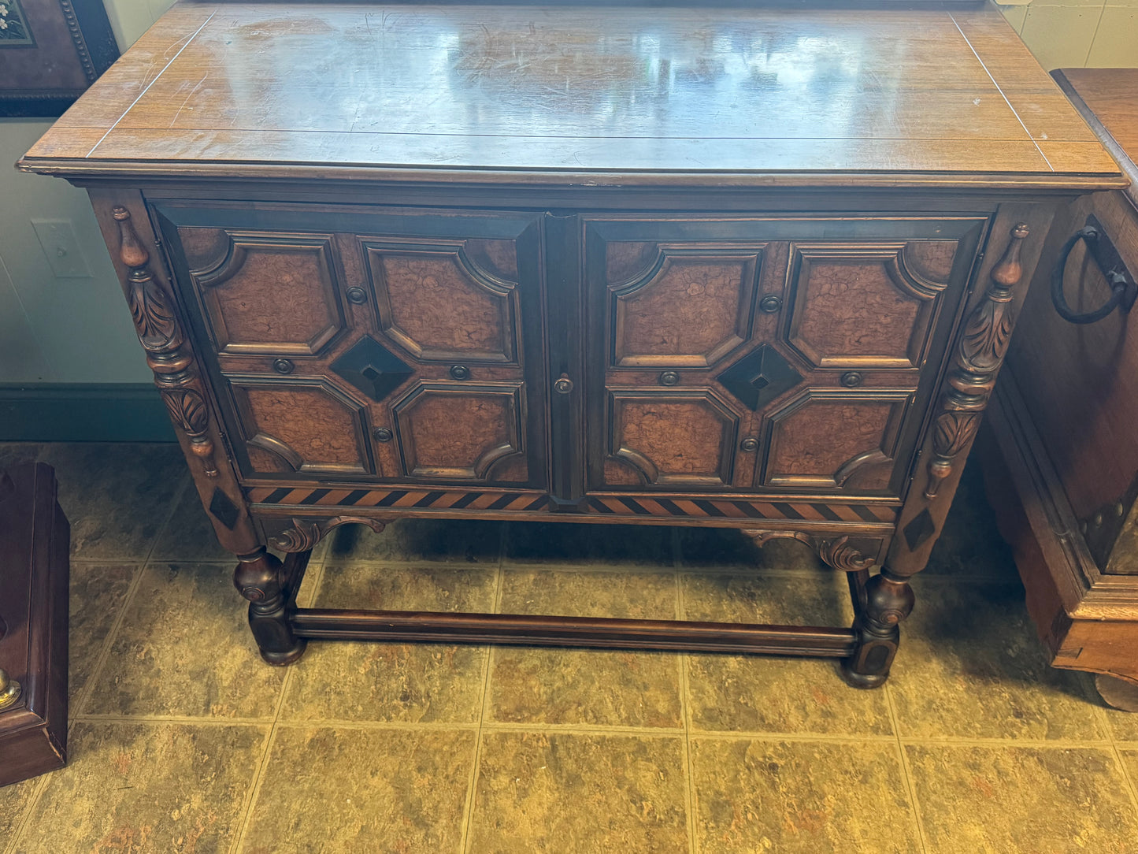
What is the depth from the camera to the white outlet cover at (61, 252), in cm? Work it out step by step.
Edges: (32, 219), (91, 276)
Actual size parallel to the image plane ≈ 18.0 cm
Apparent size = √((91 − 32)² + (276 − 219)²) = 82 px
Focal length ≈ 870 px
Distance from the camera = focal length × actual size ÷ apparent size = 870 × 18.0 ÷ 82 = 191.0 cm
